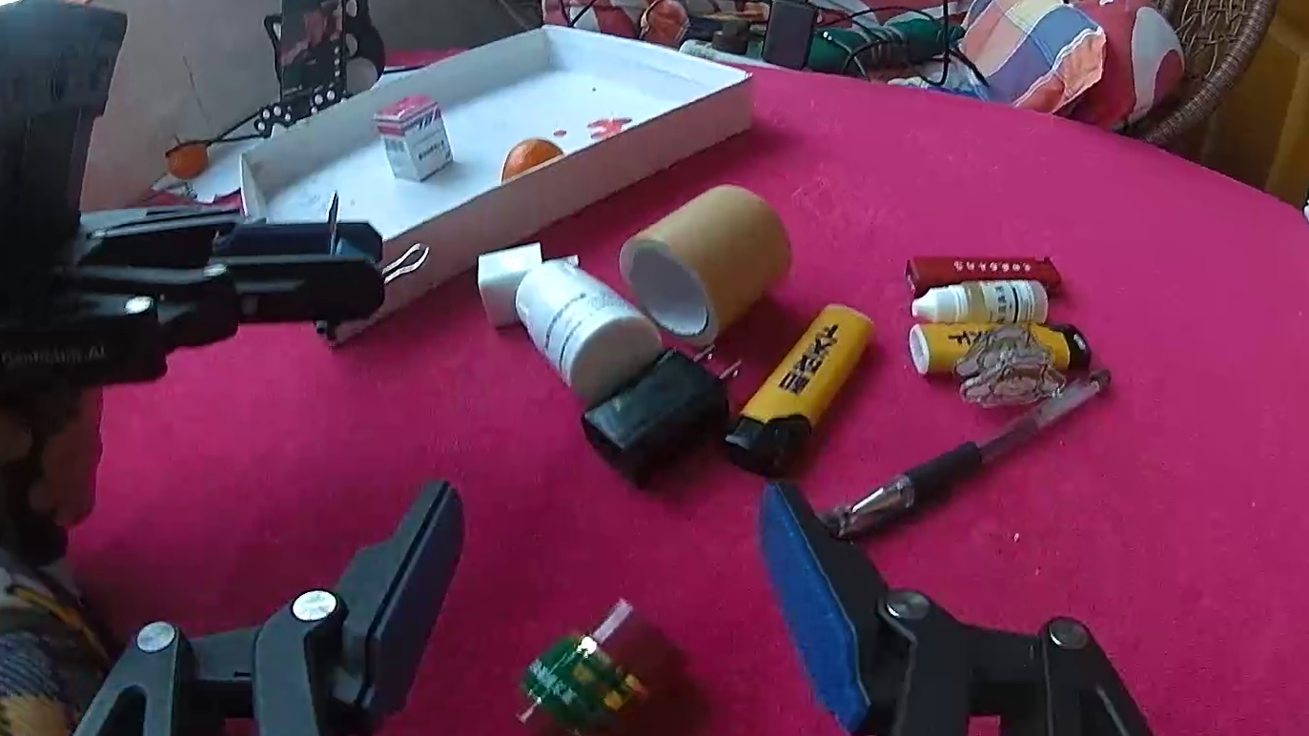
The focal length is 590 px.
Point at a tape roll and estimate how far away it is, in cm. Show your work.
Location: (708, 260)
Edge pixels: (669, 215), (751, 307)
Size in the image = sqrt((751 - 669)**2 + (307 - 215)**2) = 123 px
True size ~ 4.5 cm
Distance from the camera = focal length * true size / size in the image = 590 * 4.5 / 123 = 21.6 cm
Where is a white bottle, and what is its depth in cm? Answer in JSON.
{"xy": [984, 298], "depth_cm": 20.1}
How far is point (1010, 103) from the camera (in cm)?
38.8
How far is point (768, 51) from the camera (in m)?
0.48
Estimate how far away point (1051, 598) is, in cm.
12.8
